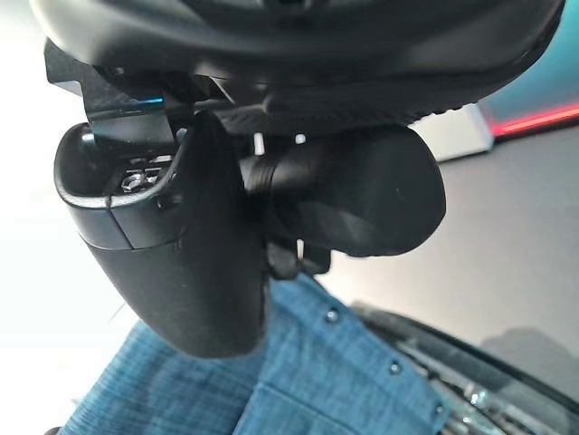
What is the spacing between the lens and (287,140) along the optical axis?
3.98 inches

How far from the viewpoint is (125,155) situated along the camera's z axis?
0.064 m

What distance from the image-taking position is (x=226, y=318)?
7.9 cm

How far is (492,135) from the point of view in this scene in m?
0.903

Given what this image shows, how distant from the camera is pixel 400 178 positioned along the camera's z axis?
78 mm

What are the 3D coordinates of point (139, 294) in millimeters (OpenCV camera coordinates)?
(-38, 17, 69)

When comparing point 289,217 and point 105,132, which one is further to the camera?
point 289,217

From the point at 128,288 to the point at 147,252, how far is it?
0.047ft

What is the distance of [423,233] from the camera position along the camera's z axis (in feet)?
0.272

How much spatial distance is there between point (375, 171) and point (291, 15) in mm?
44

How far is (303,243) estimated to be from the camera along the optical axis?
10.1cm

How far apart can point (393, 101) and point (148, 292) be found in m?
0.074

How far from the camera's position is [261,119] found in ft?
0.261

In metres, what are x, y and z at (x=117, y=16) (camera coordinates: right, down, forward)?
(-0.030, -0.036, 0.047)

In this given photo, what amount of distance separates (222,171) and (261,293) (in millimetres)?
42

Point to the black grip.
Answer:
(361, 194)

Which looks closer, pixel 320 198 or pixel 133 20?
pixel 133 20

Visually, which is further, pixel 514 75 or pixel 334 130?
pixel 334 130
